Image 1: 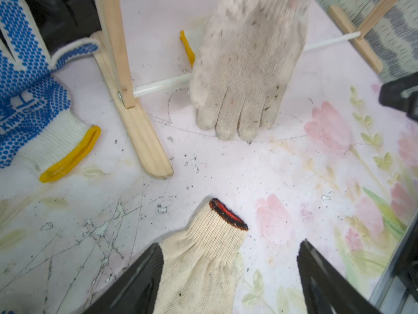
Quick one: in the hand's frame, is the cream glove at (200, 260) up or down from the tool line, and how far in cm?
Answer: From the hand camera's perspective, the cream glove at (200, 260) is offset from the gripper centerline by 11.3 centimetres down.
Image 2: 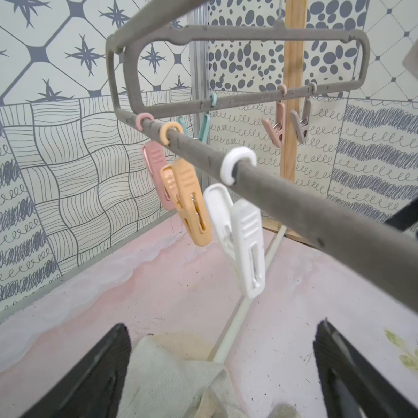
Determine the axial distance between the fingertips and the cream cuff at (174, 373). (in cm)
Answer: Counting only the direction the gripper points, the cream cuff at (174, 373) is ahead of the jaw tips by 8.2 centimetres.
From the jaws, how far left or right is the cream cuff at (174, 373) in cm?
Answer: The lateral shift required before the jaws line up with the cream cuff at (174, 373) is 4.9 centimetres to the left.
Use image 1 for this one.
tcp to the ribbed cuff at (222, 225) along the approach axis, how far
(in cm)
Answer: Measured along the approach axis, the fingertips are short of the ribbed cuff at (222, 225) by 10.0 centimetres.
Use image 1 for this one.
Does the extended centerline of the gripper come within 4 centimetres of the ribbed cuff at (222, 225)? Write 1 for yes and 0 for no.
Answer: 0
